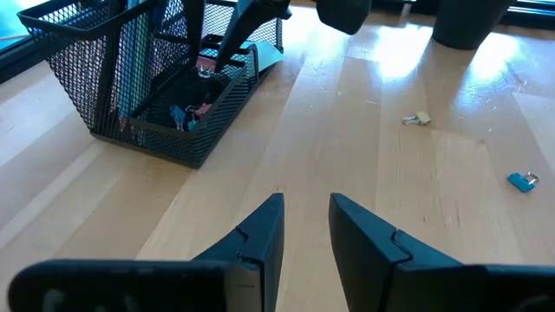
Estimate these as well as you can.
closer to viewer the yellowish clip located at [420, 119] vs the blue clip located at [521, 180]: blue clip
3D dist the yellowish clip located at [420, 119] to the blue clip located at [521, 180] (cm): 9
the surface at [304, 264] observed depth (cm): 17
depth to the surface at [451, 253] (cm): 18
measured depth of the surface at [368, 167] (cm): 23
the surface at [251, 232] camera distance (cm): 7
